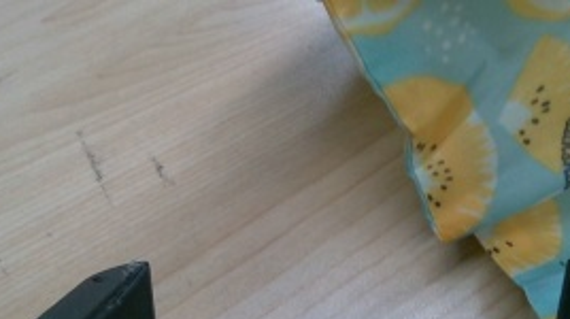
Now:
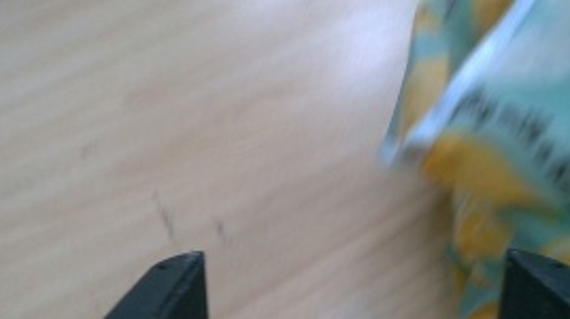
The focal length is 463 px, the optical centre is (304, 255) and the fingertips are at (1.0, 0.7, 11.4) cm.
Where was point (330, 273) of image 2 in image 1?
[299, 216]
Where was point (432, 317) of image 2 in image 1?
[430, 266]
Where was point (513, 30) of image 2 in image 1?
out of view
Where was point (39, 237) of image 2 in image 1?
out of view
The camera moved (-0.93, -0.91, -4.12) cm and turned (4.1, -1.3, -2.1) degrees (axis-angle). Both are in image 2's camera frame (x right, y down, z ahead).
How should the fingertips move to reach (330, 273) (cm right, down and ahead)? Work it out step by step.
In image 1: (299, 216)
Lens distortion: small
Corrected for the turn = (299, 216) rotated by (-4.1, 1.3, 2.1) degrees = (310, 249)
Shift in y = 249 - 273 = -24 px
Pixels from centre = 249 - 255 = -6 px
Depth = (focal length * move down - pixels from centre * move ahead) / shift = (463 * (-0.91) - (-6) * (-4.12)) / (-24) = (-421.33 - 24.72) / (-24) = -446.05 / (-24) = 18.6 cm
Right of the camera = (x - centre x) * depth / focal length = (330 - 304) * 18.6 / 463 = 1.0 cm
Down from the camera = (y - centre y) * depth / focal length = (273 - 255) * 18.6 / 463 = 0.7 cm
Offset = (right, down, depth) - fingertips = (1.0, 0.7, 18.6) - (1.0, 0.7, 11.4) = (0.0, 0.0, 7.2) cm
Between the fingers? no
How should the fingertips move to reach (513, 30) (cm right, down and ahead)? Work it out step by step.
In image 1: out of view, so can't triangulate
Depth ~ 12.2 cm
Right of the camera = (x - centre x) * depth / focal length = (513 - 304) * 12.2 / 463 = 5.5 cm
Down from the camera = (y - centre y) * depth / focal length = (30 - 255) * 12.2 / 463 = -5.9 cm
Offset = (right, down, depth) - fingertips = (5.5, -5.9, 12.2) - (1.0, 0.7, 11.4) = (4.5, -6.6, 0.8) cm
Between the fingers? no
